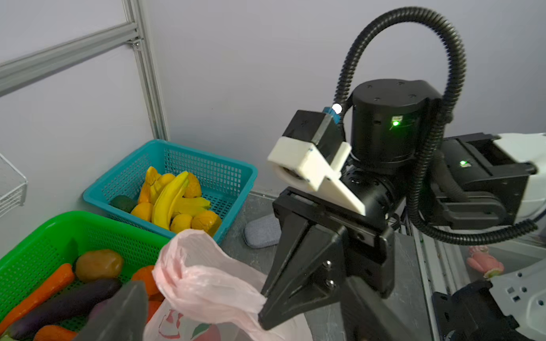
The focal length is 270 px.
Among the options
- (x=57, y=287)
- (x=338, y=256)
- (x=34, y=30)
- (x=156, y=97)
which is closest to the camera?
(x=338, y=256)

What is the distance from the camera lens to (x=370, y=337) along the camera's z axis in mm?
78

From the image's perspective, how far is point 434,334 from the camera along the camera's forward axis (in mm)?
528

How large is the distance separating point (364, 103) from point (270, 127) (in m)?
0.49

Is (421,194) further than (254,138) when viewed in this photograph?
No

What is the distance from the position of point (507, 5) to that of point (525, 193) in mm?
400

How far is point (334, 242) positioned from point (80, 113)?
598 millimetres

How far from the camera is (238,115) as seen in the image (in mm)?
717

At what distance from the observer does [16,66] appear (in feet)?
1.19

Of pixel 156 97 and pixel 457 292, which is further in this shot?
pixel 156 97

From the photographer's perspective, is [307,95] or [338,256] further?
[307,95]

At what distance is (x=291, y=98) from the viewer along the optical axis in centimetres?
65.8

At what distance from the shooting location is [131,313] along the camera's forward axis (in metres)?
0.09

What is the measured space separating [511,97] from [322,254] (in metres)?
0.58

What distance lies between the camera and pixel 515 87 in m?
0.55

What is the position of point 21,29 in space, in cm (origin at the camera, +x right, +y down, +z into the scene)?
(-42.7, -22.3, 38.2)

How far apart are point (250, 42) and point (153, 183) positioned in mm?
404

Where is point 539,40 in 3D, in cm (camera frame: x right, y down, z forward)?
(45.2, -21.3, 50.2)

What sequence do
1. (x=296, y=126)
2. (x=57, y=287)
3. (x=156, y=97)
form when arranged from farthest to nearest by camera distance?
(x=156, y=97) > (x=57, y=287) > (x=296, y=126)

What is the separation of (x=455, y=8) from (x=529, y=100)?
0.22 m

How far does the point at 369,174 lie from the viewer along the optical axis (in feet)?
0.88

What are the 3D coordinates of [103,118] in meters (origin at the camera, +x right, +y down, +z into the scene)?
(-0.417, -0.119, 0.600)

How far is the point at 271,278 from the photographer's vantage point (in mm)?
207
